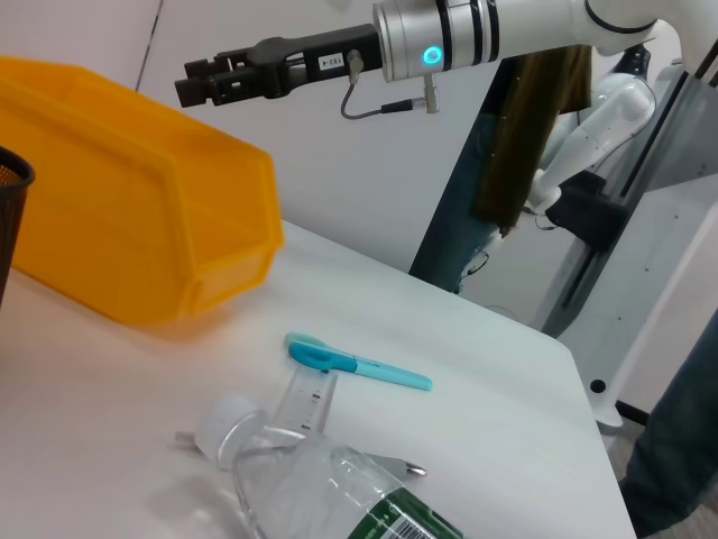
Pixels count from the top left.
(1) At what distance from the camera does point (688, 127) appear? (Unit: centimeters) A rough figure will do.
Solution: 186 centimeters
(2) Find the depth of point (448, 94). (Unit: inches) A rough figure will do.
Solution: 32 inches
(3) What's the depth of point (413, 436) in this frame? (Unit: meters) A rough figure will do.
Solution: 0.46 meters
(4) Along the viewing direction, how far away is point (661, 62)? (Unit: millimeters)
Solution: 2143 millimeters
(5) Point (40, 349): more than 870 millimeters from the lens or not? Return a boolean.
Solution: false
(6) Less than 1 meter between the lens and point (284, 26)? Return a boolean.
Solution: true
